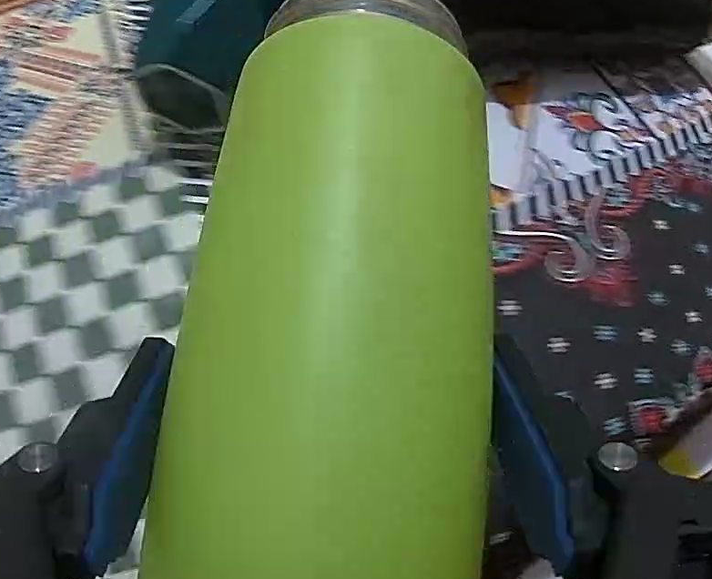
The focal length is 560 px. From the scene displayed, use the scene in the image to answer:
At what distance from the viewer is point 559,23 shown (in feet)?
0.73

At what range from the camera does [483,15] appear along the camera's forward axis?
21.1 cm

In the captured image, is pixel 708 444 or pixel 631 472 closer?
pixel 631 472

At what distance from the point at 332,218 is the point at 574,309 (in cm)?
13.8

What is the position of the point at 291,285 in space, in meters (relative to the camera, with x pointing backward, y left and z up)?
(-0.088, 0.010, 0.001)

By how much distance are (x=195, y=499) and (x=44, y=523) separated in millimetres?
24

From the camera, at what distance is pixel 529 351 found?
19.1 cm

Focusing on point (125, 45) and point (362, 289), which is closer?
point (362, 289)

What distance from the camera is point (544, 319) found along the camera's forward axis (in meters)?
0.20

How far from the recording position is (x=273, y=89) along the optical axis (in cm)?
10.3

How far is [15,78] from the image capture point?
0.779ft

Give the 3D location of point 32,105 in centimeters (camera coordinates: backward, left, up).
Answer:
(-23.0, 15.9, 8.5)

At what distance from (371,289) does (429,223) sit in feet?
0.06

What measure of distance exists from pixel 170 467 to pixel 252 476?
17mm

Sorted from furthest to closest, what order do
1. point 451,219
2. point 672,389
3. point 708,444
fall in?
point 708,444 > point 672,389 > point 451,219

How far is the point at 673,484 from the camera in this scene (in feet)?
0.23

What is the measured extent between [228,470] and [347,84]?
0.07m

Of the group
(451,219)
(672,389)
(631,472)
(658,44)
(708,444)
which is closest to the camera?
(631,472)

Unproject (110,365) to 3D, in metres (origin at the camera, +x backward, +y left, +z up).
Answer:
(-0.180, 0.084, -0.029)

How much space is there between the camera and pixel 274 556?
0.07 meters

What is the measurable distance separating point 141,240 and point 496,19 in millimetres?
173

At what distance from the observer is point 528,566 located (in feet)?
0.58

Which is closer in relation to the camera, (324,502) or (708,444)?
(324,502)
